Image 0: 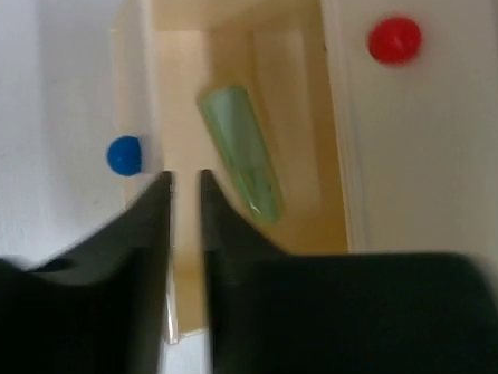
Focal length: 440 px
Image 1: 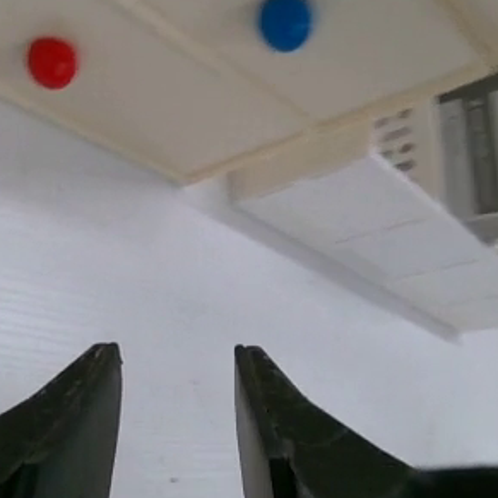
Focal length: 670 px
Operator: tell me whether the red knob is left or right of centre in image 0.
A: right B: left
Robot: A: right
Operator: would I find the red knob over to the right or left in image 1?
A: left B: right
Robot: A: left
